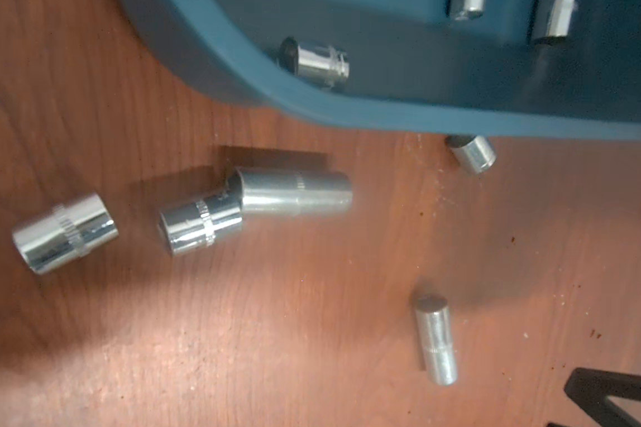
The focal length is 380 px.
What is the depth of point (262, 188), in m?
0.13
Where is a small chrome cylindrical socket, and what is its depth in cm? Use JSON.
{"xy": [54, 239], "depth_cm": 10.4}
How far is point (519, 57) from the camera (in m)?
0.20
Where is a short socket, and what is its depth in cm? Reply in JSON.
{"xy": [207, 220], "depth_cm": 12.2}
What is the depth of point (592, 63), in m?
0.19
